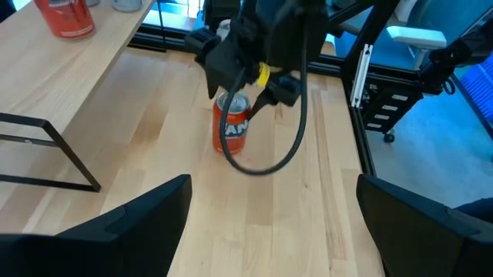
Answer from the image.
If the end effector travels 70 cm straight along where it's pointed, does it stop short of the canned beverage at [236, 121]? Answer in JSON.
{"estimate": false}
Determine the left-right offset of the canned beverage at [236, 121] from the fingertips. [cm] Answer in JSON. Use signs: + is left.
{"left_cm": 3.0}
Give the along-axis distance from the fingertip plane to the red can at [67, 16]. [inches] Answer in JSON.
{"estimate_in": 12.7}
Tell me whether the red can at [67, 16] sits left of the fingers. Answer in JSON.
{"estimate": true}
